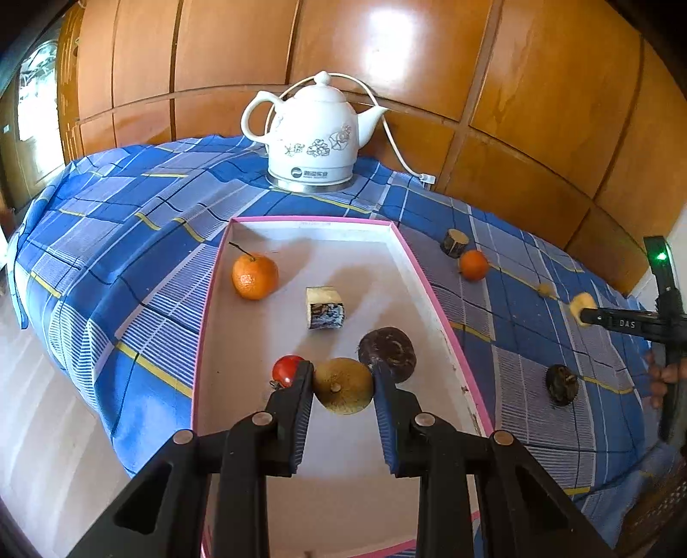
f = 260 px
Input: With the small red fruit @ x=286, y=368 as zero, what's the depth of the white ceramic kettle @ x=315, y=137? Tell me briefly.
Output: 16.5 cm.
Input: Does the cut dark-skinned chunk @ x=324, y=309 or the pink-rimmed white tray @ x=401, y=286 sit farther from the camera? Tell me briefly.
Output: Farther: the pink-rimmed white tray
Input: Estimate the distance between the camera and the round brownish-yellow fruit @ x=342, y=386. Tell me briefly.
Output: Somewhere near 10.2 cm.
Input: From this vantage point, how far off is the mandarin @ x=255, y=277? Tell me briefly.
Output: I'd estimate 20.6 cm.
